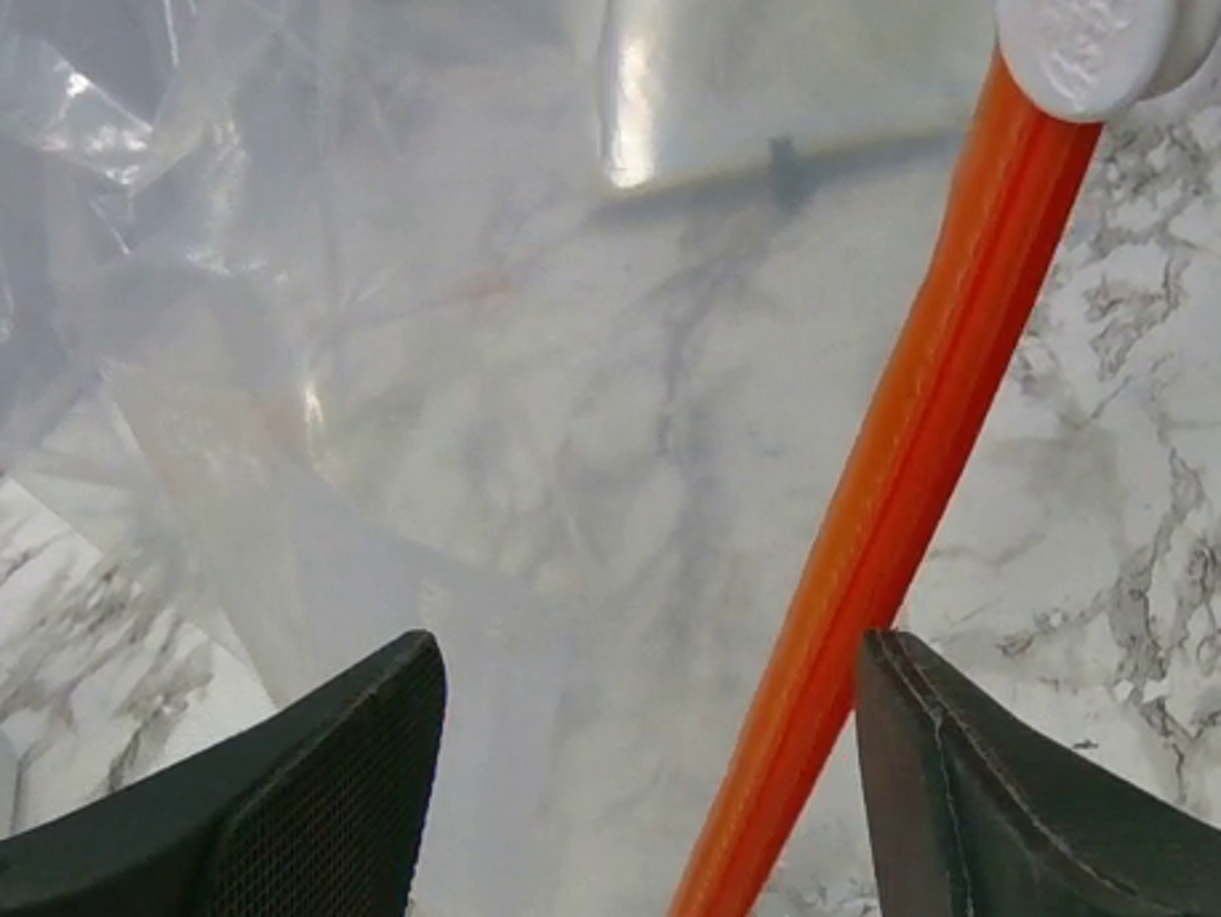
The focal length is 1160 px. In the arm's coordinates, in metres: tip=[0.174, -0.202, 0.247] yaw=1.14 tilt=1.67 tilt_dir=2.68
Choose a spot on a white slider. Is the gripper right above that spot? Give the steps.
White slider: pixel (1113, 11)
Spot straight below the gripper: below the image
Gap right in the image ≈ 0.059 m
Gap up in the image ≈ -0.003 m
Image right, in the arm's axes = (cos(yaw), sin(yaw)) = (cos(1.14), sin(1.14)) = (0.418, 0.909)
Image up, in the arm's axes = (-sin(yaw), cos(yaw)) = (-0.909, 0.418)
Move = gap right × image right + gap up × image up = 0.059 × (0.418, 0.909) + (-0.003) × (-0.909, 0.418) = (0.027, 0.052) m
Goal = tip + move = (0.174, -0.202) + (0.027, 0.052) = (0.201, -0.150) m
Length of the move = √(0.027² + 0.052²) = 0.059 m
Lined up (within 0.02 m)? 0.059 ≥ 0.02, so no
